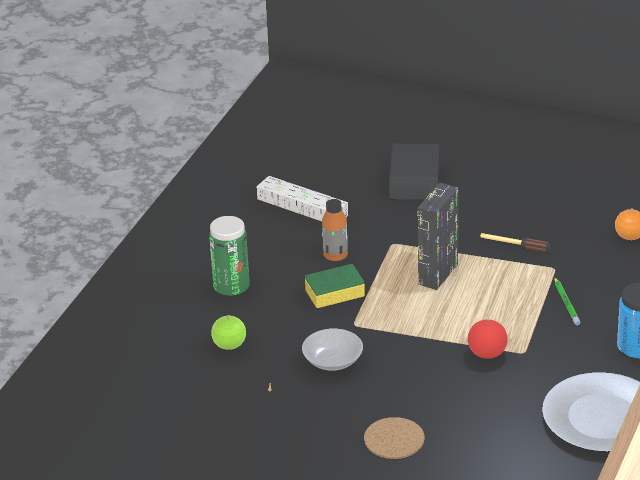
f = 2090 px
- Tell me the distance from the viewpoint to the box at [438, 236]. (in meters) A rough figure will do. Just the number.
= 3.9
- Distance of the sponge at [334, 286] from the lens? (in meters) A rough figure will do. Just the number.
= 3.9
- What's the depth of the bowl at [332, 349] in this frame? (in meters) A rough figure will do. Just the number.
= 3.8
